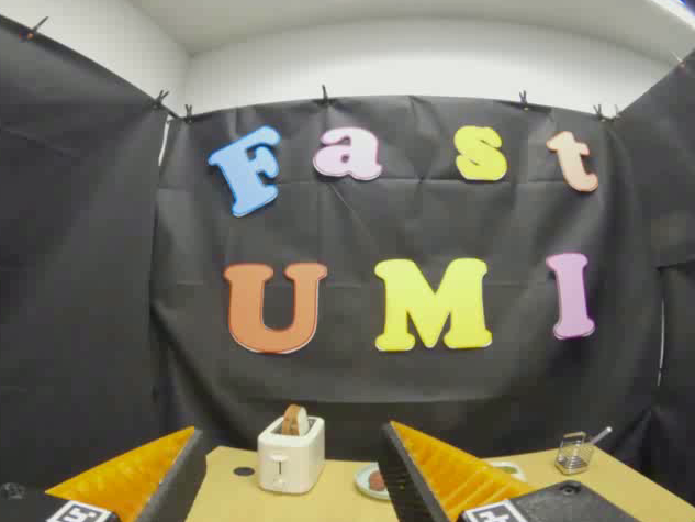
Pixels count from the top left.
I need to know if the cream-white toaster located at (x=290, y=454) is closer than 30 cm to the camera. no
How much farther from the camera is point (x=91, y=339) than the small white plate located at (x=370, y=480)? ~11.3 cm
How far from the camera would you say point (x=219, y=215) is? ~111.7 cm
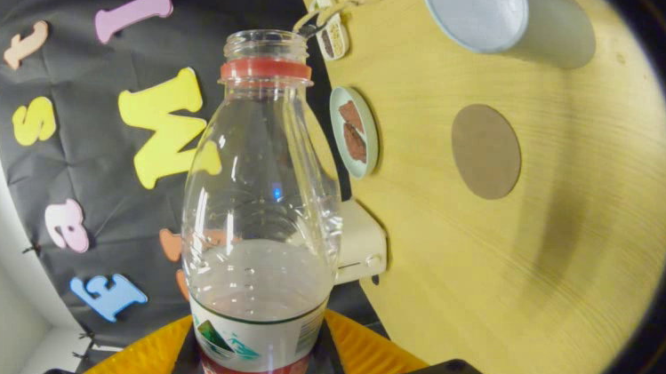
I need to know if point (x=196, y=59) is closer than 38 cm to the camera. no
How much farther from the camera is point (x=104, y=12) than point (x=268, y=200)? ~45.9 cm
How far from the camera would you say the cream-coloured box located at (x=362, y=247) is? ~54.1 cm
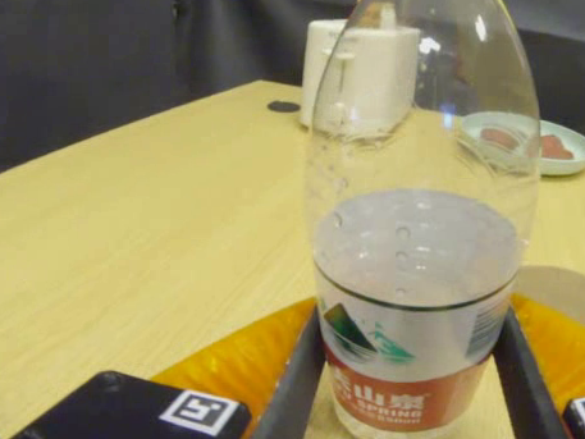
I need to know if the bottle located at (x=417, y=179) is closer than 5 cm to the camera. no
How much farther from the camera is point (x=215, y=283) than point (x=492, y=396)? ~9.3 cm
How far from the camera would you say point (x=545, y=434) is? ~6.8 cm
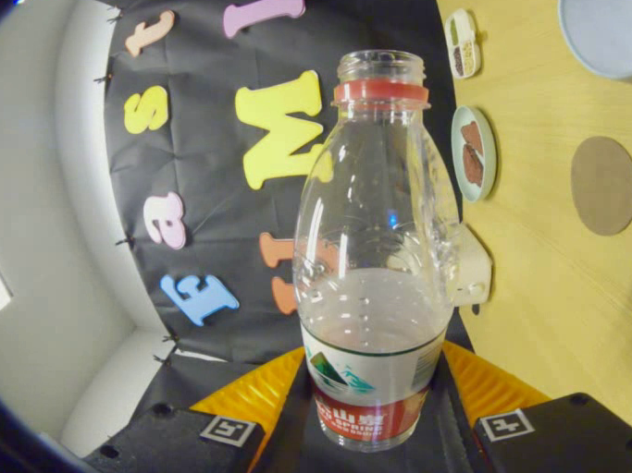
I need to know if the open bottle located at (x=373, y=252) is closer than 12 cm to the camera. yes
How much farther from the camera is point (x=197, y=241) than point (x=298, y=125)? ~27.6 cm
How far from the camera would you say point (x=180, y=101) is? ~85.5 cm
